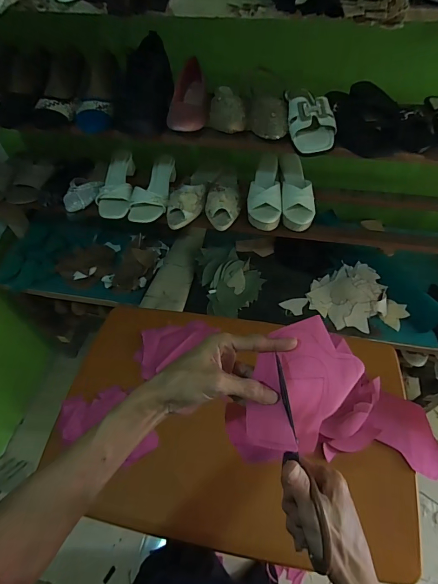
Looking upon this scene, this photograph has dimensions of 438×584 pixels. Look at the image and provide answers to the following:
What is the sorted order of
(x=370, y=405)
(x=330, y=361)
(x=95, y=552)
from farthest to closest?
(x=95, y=552)
(x=370, y=405)
(x=330, y=361)

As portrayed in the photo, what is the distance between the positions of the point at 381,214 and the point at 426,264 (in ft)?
0.891

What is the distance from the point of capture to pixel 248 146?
724 mm

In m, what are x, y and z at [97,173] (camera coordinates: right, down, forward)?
(-0.357, -0.347, 1.039)

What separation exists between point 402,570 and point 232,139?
33.55 inches

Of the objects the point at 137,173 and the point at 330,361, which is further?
the point at 137,173

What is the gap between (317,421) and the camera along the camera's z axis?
0.430m

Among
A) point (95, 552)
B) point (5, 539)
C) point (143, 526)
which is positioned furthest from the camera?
point (95, 552)

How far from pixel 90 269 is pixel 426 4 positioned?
97.2 centimetres

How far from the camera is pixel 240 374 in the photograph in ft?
1.368

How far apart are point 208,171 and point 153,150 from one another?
0.710ft

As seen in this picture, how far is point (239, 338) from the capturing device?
0.396 metres

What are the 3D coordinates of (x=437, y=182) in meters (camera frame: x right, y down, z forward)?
(0.642, -0.321, 1.042)

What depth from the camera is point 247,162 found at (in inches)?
39.77

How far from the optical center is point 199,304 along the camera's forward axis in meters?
1.023

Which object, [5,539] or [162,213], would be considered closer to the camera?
[5,539]

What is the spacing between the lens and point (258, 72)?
762 mm

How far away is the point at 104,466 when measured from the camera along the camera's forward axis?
0.354m

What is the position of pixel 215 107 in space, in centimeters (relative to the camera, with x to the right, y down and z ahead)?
(-0.8, -37.3, 71.4)

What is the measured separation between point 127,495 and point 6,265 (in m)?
0.823

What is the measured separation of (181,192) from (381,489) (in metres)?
0.765

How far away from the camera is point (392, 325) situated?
0.995 meters
